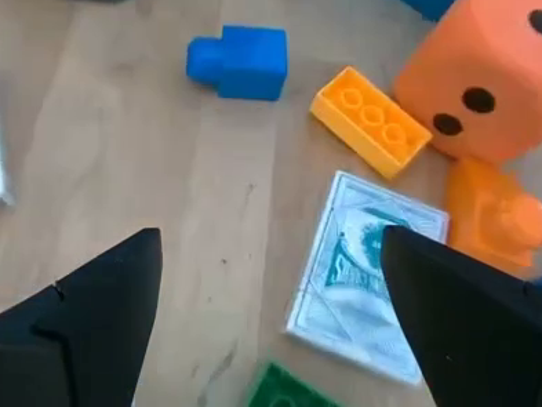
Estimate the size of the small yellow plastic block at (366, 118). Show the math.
True size ≈ 6.5 cm
Edges: (327, 84), (411, 158)
Apparent size = sqrt((411 - 327)^2 + (158 - 84)^2) = 112 px
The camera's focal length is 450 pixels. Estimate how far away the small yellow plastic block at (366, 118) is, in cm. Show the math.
Depth = focal length * true size / apparent size = 450 * 6.5 / 112 = 26.1 cm
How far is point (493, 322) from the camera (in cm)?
6.7
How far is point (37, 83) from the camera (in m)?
0.27
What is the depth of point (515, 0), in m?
0.23
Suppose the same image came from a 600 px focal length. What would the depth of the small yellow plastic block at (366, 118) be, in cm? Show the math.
Depth = focal length * true size / apparent size = 600 * 6.5 / 112 = 34.8 cm
